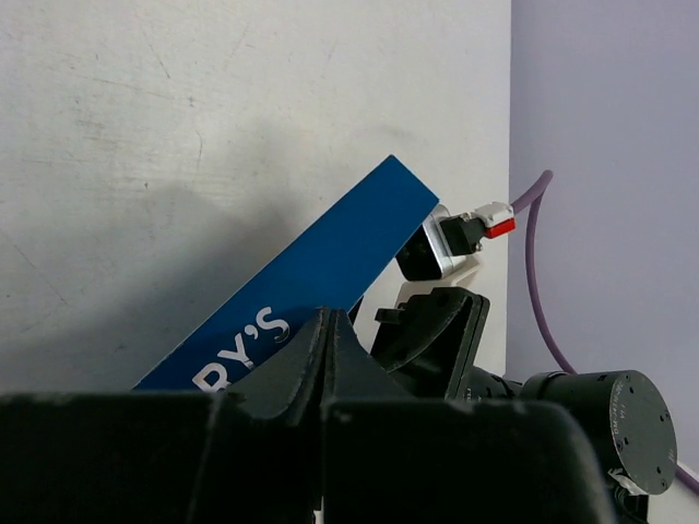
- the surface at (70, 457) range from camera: 0.031 m
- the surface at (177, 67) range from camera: 0.218 m
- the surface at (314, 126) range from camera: 0.303 m
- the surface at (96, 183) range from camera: 0.190 m
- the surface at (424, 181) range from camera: 0.441 m
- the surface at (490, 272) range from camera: 0.625 m
